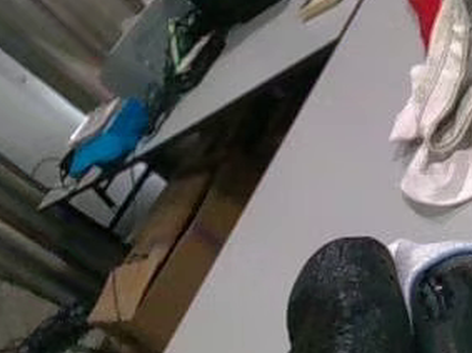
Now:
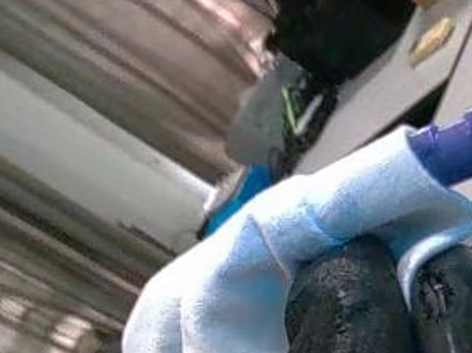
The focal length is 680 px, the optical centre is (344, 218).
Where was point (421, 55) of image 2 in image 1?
[313, 11]
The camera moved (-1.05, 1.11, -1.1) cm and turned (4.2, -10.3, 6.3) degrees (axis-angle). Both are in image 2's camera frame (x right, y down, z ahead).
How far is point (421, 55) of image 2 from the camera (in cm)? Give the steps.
Same point in image 1: (313, 11)
Lens distortion: small
Corrected for the turn = (313, 11) rotated by (-4.2, 10.3, -6.3) degrees = (415, 61)
Disparity in x = 415 - 421 = -6 px, too small to triangulate
Estimated depth ≈ 110.0 cm
